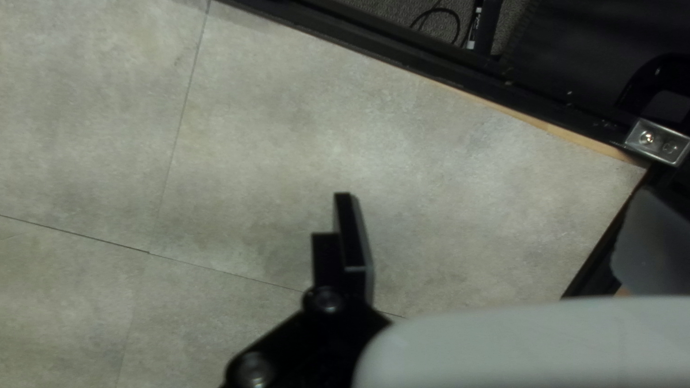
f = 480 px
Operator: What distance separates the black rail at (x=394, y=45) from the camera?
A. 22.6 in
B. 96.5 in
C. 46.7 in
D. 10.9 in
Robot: D.
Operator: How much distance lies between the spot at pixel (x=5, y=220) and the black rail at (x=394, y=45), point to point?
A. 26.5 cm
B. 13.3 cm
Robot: A.
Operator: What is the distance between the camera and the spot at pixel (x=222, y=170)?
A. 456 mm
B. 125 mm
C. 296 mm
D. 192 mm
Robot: C.
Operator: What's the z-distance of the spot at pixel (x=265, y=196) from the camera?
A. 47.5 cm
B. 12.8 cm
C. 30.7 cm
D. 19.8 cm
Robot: C.
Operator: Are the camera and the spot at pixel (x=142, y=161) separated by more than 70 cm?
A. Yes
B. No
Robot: B.
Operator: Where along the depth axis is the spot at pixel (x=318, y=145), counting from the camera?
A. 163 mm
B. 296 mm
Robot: B.
